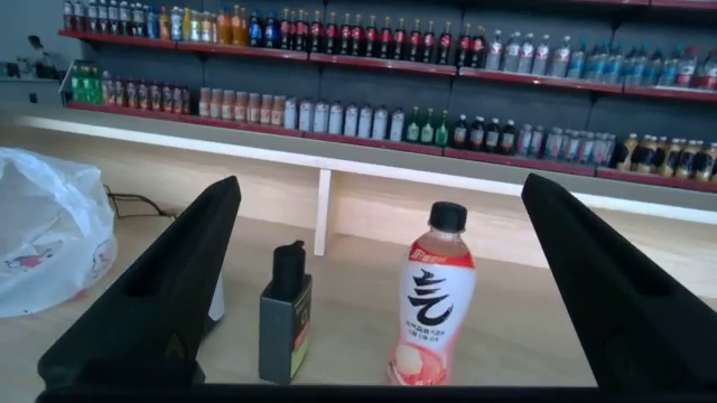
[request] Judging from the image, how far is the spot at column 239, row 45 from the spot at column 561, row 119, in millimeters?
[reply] 1848 millimeters.
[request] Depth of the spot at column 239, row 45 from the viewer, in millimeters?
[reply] 2042 millimeters.
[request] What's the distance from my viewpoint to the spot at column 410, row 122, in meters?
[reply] 2.154 meters.
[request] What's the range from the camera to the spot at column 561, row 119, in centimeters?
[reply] 204.8 centimeters.
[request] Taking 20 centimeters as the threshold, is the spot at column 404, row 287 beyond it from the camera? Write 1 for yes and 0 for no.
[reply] 1
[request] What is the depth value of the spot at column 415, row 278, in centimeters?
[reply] 29.4 centimeters.
